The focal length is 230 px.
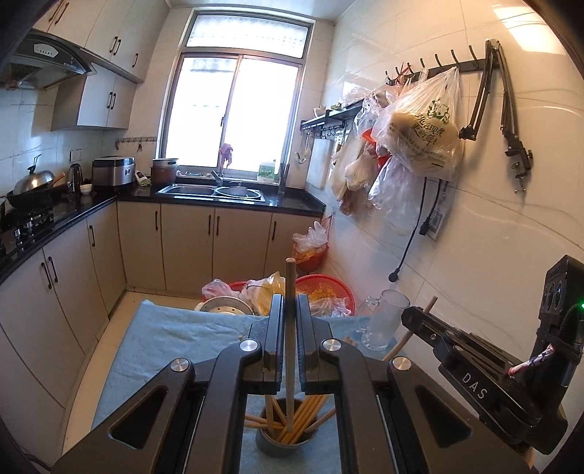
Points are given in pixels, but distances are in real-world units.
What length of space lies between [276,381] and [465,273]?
613 millimetres

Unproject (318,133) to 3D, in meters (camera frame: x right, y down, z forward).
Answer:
(0.215, -0.849, 1.594)

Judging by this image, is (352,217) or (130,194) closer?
(352,217)

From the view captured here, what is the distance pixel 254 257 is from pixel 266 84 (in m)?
1.489

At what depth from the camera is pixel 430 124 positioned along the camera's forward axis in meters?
0.411

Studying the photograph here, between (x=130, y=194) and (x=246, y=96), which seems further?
(x=246, y=96)

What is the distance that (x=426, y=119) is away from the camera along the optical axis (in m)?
0.415

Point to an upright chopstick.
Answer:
(289, 328)

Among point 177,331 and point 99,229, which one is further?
point 99,229

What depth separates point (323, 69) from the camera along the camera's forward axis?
1534 mm

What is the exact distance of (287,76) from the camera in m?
1.597

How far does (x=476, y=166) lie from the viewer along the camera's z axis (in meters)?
0.420

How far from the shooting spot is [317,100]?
1.651 m

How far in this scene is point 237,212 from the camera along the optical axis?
1.368 meters

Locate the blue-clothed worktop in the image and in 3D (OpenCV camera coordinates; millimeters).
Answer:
(164, 339), at (-281, 216, 412)

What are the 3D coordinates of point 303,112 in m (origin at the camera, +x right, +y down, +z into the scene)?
(0.111, -1.112, 1.686)

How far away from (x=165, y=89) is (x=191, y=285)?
164.5cm

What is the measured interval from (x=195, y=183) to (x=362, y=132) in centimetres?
141.9

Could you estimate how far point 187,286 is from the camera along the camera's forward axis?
4.941ft
